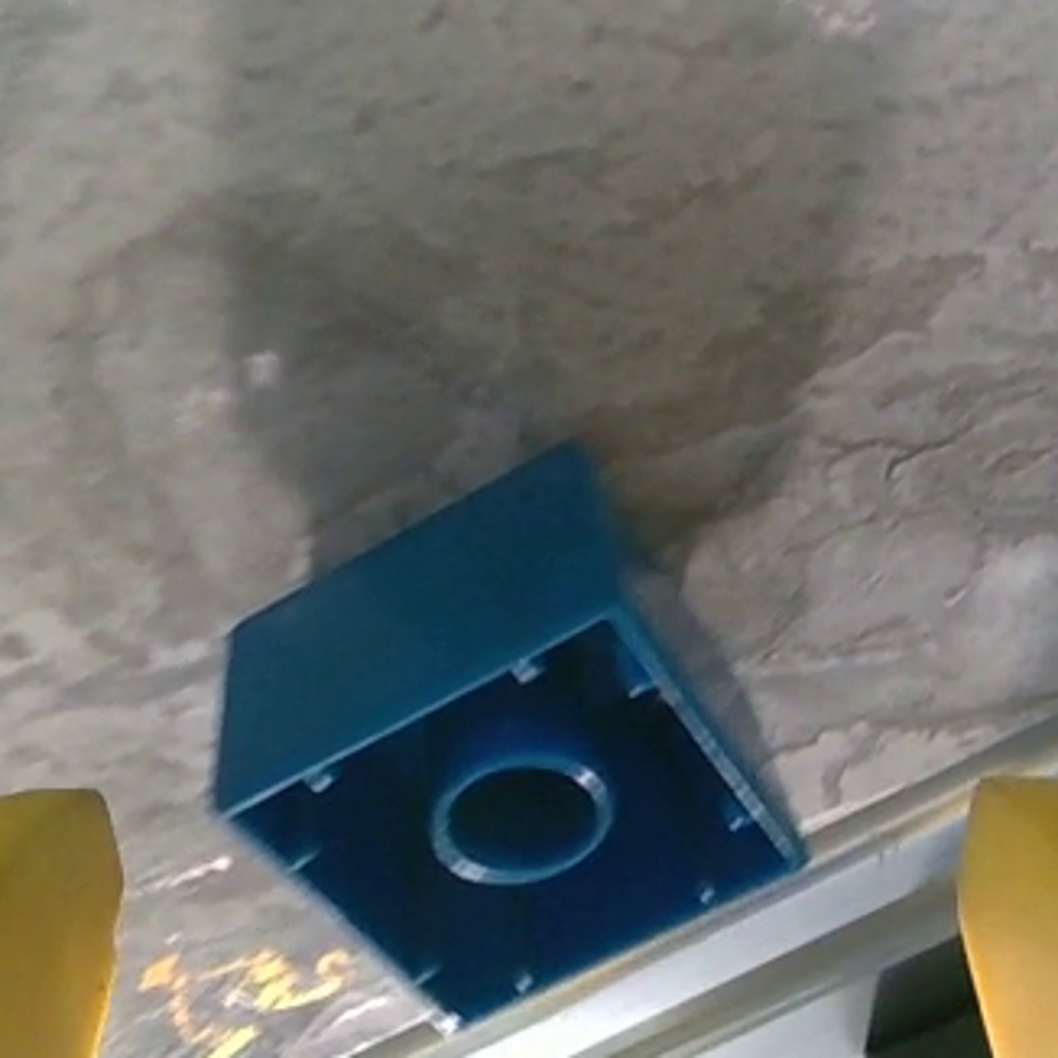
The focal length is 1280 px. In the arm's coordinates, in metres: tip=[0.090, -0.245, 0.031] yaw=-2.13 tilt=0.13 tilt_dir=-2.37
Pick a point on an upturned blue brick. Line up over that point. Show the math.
Upturned blue brick: pixel (494, 787)
Going straight down, the gripper lands at: (529, 826)
Offset right in the image ≈ -0.002 m
Offset up in the image ≈ 0.001 m
Image right, in the arm's axes = (cos(yaw), sin(yaw)) = (cos(-2.13), sin(-2.13)) = (-0.531, -0.848)
Image up, in the arm's axes = (-sin(yaw), cos(yaw)) = (0.848, -0.531)
Move = offset right × image right + offset up × image up = -0.002 × (-0.531, -0.848) + 0.001 × (0.848, -0.531) = (0.002, 0.001) m
Goal = tip + move = (0.090, -0.245) + (0.002, 0.001) = (0.092, -0.244) m
Length of the move = √(0.002² + 0.001²) = 0.002 m
Lined up to begin with (within 0.02 m)? 0.002 < 0.02, so yes
